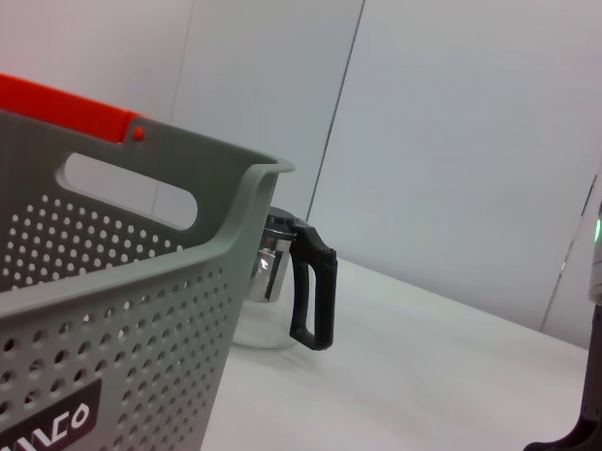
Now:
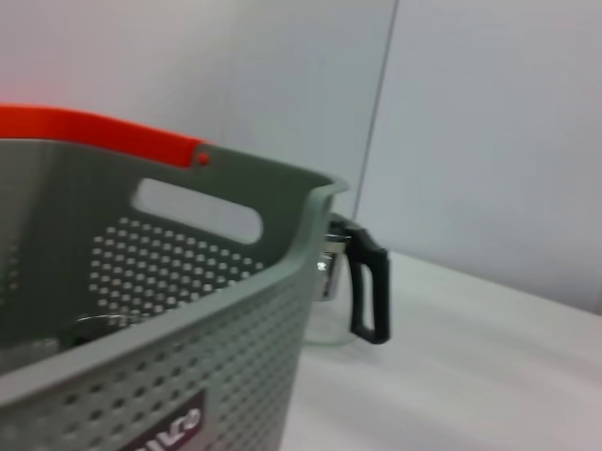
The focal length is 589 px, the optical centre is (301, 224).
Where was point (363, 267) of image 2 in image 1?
[306, 267]
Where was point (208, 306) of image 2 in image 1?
[106, 280]
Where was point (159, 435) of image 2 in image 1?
[35, 433]
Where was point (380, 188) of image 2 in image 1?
[335, 195]
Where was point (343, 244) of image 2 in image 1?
[289, 242]
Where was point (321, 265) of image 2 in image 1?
[264, 263]
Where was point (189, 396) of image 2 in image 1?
[78, 388]
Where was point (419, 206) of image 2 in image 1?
[372, 215]
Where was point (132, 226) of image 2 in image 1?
[54, 205]
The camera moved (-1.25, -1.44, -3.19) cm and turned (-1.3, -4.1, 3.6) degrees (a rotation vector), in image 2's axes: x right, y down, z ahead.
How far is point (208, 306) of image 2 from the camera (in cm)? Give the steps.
Same point in image 1: (106, 280)
Lens distortion: small
Without the rotation = (106, 280) rotated by (1.3, 4.1, -3.6) degrees = (155, 276)
Disparity in x = 155 − 208 = -53 px
Pixels from centre = 155 − 301 = -146 px
Depth = (focal length × move right − pixels from centre × move ahead) / disparity = (589 × (-1.25) − (-146) × (-3.19)) / (-53) = (-736.25 − 465.74) / (-53) = -1201.99 / (-53) = 22.7 cm
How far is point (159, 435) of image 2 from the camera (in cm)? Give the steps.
Same point in image 1: (35, 433)
Lens distortion: small
Without the rotation = (35, 433) rotated by (1.3, 4.1, -3.6) degrees = (99, 427)
Disparity in x = 99 − 159 = -60 px
Pixels from centre = 99 − 301 = -202 px
Depth = (focal length × move right − pixels from centre × move ahead) / disparity = (589 × (-1.25) − (-202) × (-3.19)) / (-60) = (-736.25 − 644.38) / (-60) = -1380.63 / (-60) = 23.0 cm
